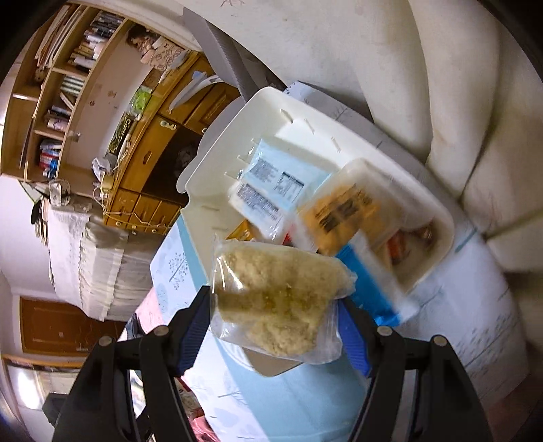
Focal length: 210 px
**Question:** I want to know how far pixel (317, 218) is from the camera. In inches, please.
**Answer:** 7.4 in

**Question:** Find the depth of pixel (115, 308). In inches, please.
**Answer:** 63.5 in

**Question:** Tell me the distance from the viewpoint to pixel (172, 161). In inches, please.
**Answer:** 56.0 in

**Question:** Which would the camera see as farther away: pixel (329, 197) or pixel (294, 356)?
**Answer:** pixel (329, 197)

